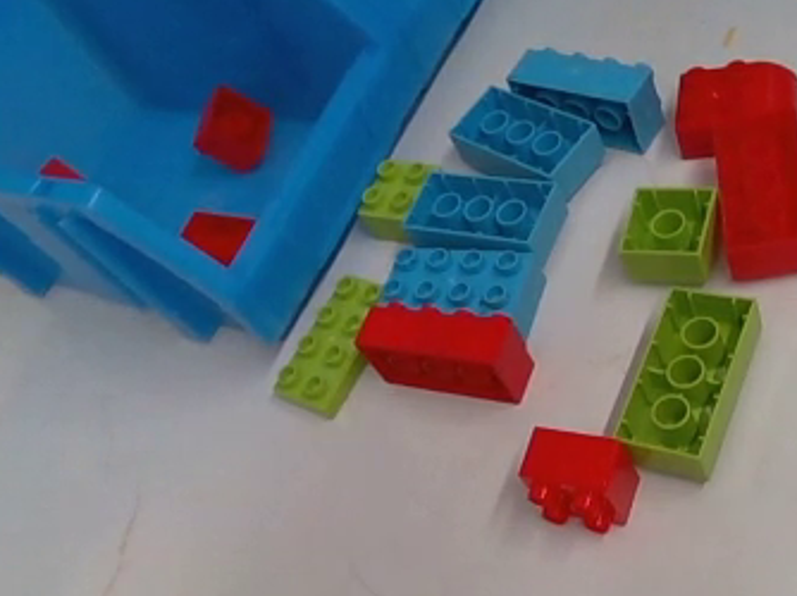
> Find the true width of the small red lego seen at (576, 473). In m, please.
0.040
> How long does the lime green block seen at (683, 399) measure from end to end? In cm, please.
6.6
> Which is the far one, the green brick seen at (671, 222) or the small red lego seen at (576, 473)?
green brick
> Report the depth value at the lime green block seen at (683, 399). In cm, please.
31.6
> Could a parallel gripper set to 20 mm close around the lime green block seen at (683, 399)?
No.
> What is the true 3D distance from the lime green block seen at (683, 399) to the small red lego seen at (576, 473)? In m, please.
0.045
